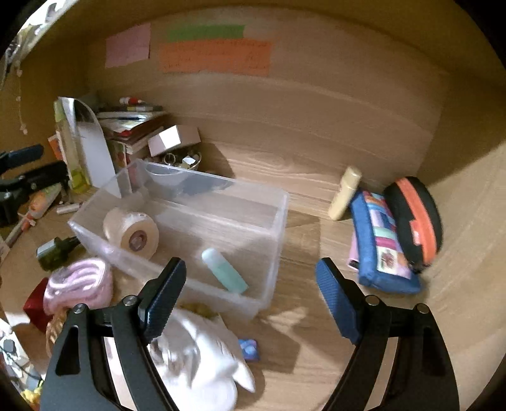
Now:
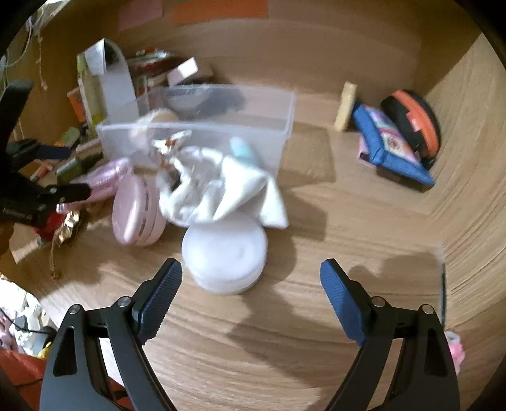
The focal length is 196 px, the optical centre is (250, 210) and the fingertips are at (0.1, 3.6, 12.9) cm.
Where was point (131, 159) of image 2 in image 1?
[108, 258]
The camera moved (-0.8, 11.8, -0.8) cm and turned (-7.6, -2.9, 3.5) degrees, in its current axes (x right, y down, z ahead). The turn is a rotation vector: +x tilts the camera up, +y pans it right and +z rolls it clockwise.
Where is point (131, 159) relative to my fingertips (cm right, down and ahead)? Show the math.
Match in image 1: (108, 258)
Lens distortion: too large to triangulate
Depth by eye ≈ 23.2 cm
Right of the camera ≈ -16.7 cm
Down from the camera ≈ -7.1 cm
Offset = (right, down, depth) − fingertips = (-16.7, -7.1, 23.2) − (0.1, 3.6, 12.9) = (-16.8, -10.7, 10.3) cm
Would the fingertips close on that exact spot? no
